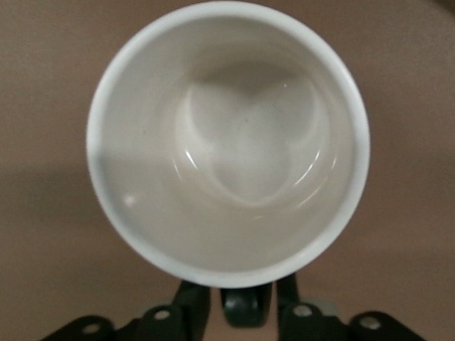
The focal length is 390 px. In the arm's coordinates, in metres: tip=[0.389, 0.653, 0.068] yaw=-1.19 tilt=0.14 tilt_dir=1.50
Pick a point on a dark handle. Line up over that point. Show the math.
Dark handle: at (245, 305)
Where the gripper would land: (241, 279)
Error right in the picture: about 0.006 m
Error up in the picture: about 0.000 m
Picture right, in the arm's axes = (cos(yaw), sin(yaw)) = (cos(-1.19), sin(-1.19)) = (0.372, -0.928)
Picture up, in the arm's axes = (-sin(yaw), cos(yaw)) = (0.928, 0.372)
Move = error right * picture right + error up * picture up = 0.006 * (0.372, -0.928) + 0.000 * (0.928, 0.372) = (0.002, -0.006) m
New position = tip + move = (0.389, 0.653) + (0.002, -0.006) = (0.391, 0.647) m
Length of the move = sqrt(0.002^2 + (-0.006)^2) = 0.006 m
Already lined up (within 0.02 m)? 0.006 < 0.02, so yes
